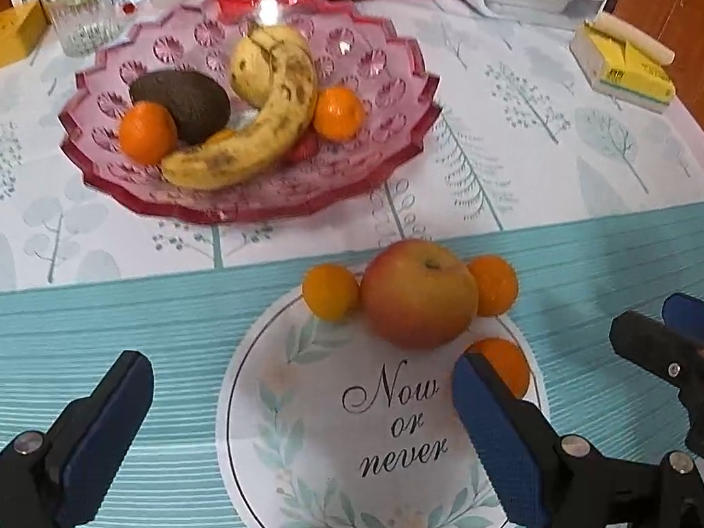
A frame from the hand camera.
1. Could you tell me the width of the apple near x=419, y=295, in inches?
2.5 in
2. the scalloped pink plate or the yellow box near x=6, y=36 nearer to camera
The scalloped pink plate
